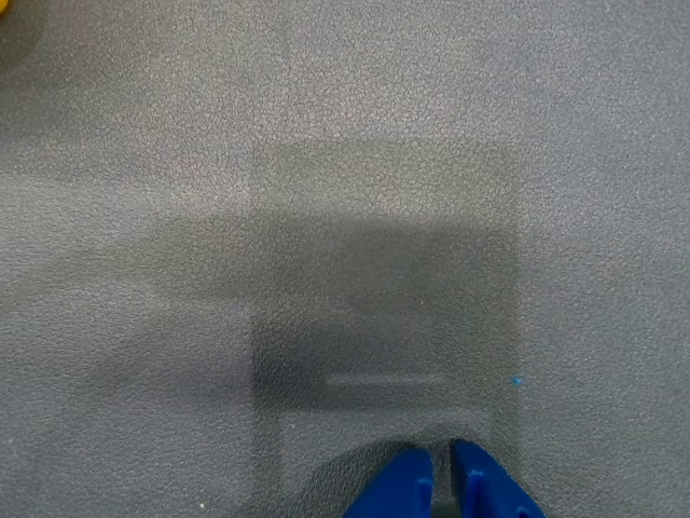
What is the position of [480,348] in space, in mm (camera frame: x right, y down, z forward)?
(28, 17, 76)

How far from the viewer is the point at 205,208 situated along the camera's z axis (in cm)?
7.5

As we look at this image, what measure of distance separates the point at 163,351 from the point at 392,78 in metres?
0.072

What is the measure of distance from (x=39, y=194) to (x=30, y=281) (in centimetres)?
1.8

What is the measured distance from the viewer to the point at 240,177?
0.247ft

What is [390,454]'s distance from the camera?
7.6 cm

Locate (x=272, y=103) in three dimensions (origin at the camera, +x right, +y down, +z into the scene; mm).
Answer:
(-14, -32, 75)

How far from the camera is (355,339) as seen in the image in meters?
0.076

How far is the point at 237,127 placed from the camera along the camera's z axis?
0.075 metres

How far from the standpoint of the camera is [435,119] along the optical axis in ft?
0.247

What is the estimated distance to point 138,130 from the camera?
7.5cm

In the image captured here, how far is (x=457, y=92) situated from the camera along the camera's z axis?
0.246 feet

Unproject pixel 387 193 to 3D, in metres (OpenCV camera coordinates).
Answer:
(0.009, -0.014, 0.075)

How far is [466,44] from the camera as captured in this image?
0.246 ft

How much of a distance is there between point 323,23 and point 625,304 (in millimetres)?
83

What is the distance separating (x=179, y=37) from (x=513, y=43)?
0.219 ft

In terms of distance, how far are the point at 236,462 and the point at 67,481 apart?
36 mm
